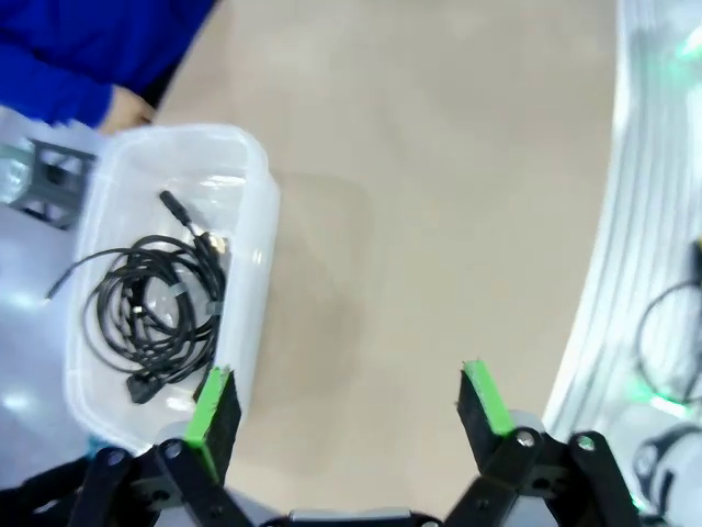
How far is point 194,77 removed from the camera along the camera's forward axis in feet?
1.654

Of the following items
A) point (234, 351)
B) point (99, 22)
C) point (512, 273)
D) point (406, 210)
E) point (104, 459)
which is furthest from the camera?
point (99, 22)

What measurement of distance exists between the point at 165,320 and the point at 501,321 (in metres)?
0.394

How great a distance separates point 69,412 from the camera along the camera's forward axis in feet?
5.202

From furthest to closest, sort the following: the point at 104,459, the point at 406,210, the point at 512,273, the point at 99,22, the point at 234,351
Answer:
the point at 99,22
the point at 406,210
the point at 512,273
the point at 234,351
the point at 104,459

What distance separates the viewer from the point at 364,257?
1.395 ft

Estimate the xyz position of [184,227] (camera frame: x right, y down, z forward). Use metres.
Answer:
(-0.204, -0.053, 0.460)

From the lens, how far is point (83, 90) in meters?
0.507

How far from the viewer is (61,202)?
56.35 inches

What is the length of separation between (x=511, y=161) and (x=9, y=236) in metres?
2.727

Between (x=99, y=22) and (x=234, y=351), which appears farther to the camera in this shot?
(x=99, y=22)

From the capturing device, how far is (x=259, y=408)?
43.1 centimetres

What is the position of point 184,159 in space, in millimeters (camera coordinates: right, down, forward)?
(-193, -130, 425)

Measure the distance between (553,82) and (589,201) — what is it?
0.154m

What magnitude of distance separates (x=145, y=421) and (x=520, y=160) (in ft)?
1.757

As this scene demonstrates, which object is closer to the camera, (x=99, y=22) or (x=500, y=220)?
(x=500, y=220)

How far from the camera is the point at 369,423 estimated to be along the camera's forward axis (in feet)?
1.329

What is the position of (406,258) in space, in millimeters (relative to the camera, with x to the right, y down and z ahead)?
(59, -13, 416)

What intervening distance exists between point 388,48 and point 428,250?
264mm

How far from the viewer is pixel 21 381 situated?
1.700 m

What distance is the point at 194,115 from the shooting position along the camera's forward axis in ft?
1.624

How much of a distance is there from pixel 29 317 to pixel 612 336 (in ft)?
8.287

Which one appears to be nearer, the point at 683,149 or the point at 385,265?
the point at 385,265
